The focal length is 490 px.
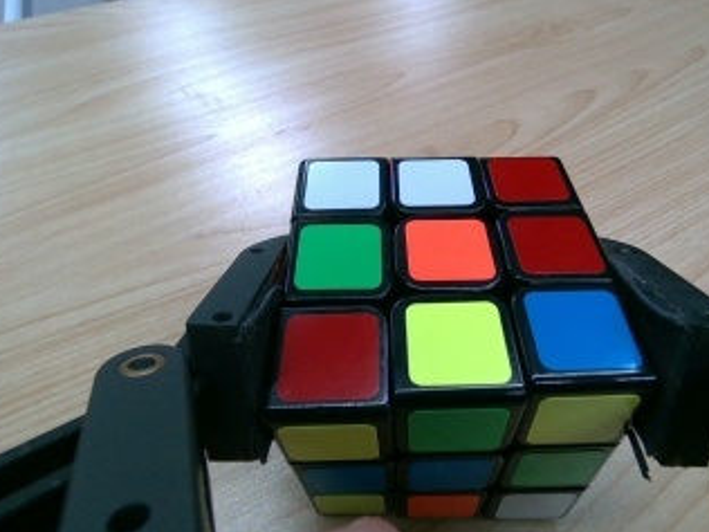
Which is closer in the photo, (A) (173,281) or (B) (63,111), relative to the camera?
(A) (173,281)

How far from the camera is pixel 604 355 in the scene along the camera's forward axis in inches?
2.56

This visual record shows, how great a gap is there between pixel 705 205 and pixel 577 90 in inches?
3.39

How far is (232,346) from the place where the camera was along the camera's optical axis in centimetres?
6.6

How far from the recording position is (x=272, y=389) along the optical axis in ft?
0.221

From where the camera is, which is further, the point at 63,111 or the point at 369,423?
the point at 63,111

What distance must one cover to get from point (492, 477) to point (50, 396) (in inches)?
4.66

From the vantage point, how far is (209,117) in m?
0.225

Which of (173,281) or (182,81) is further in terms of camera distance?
(182,81)

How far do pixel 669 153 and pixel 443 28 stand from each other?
149 millimetres

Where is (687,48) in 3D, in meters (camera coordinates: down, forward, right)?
(-0.118, 0.249, 0.180)

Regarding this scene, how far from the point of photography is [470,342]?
0.068m

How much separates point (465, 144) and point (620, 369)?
0.152 meters

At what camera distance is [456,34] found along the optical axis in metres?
0.271

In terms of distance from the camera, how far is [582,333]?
0.222 feet

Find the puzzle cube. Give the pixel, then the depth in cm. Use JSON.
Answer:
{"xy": [440, 333], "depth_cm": 7.0}

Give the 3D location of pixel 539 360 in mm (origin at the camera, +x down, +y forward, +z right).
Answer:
(13, 65, 25)

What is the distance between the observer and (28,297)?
0.525 ft
